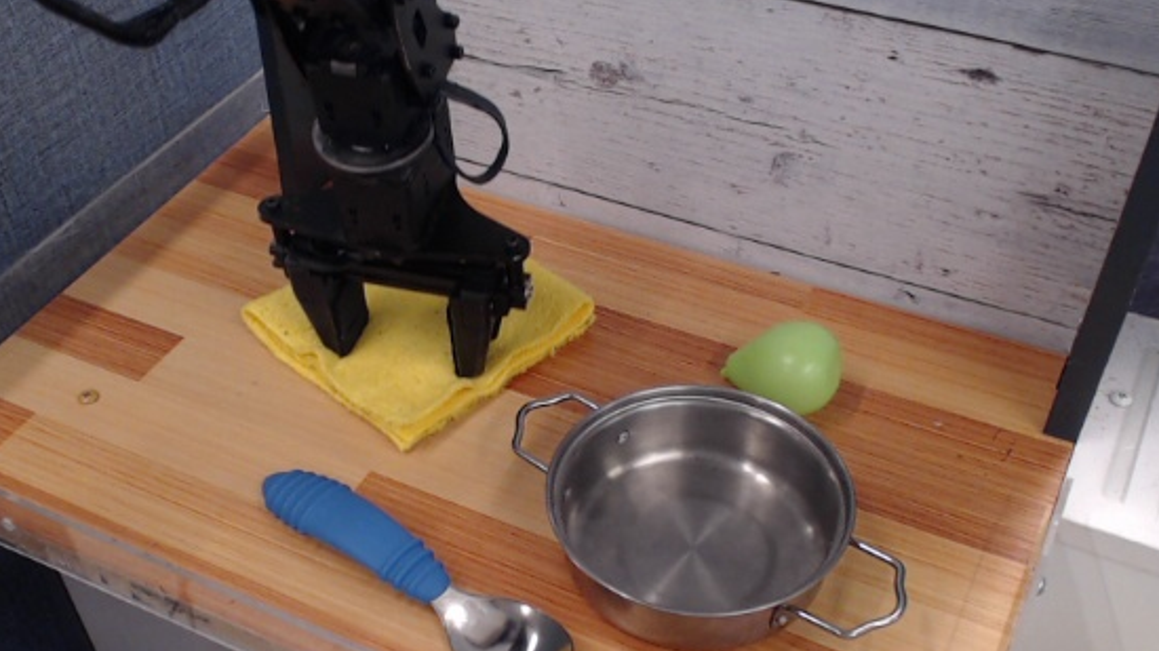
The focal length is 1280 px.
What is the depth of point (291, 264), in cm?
47.8
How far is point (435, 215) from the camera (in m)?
0.468
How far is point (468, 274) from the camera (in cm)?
46.8
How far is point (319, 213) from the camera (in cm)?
47.1
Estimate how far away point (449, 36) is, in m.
0.422
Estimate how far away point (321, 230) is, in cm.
46.6
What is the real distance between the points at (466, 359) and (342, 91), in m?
0.125
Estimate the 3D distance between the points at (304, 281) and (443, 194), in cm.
6.2
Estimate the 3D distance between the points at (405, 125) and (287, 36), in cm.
4.7
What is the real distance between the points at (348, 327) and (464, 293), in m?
0.074
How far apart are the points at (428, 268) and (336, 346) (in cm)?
6.0
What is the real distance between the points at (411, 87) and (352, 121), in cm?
2.2
